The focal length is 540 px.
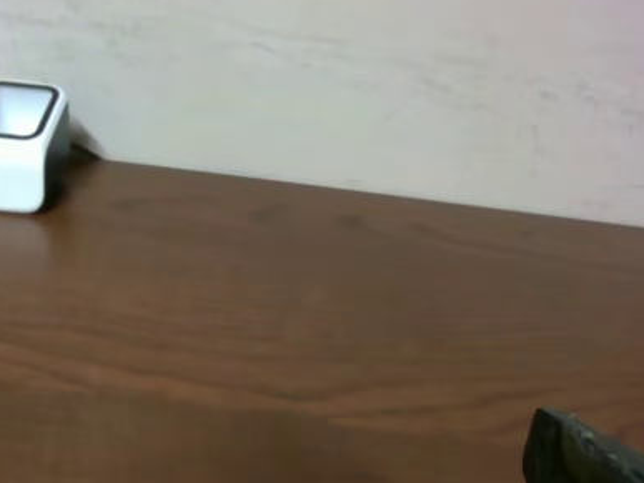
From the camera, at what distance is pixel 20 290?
1.183ft

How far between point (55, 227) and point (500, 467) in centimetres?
38.1

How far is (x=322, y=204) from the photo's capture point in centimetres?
58.0

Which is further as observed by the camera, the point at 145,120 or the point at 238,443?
the point at 145,120

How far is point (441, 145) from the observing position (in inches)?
23.64

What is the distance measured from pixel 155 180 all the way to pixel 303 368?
0.992 ft

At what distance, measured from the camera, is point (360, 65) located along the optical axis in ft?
1.809

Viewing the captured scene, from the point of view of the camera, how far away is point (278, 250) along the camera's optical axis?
0.479 metres

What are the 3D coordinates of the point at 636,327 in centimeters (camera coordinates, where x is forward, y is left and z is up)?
(48.0, -25.5, -7.1)

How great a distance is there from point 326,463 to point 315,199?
34.0 cm

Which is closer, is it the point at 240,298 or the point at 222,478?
the point at 222,478

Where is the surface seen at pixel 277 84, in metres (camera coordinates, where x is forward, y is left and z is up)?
(0.554, 0.047, 0.159)

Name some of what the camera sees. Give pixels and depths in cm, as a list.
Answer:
- scanner [7, 145]: 42.2 cm

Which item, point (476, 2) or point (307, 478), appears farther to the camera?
point (476, 2)

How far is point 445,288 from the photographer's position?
0.475 m

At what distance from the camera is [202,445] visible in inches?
11.08

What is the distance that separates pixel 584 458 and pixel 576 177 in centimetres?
60.2

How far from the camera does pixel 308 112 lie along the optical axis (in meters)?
0.571
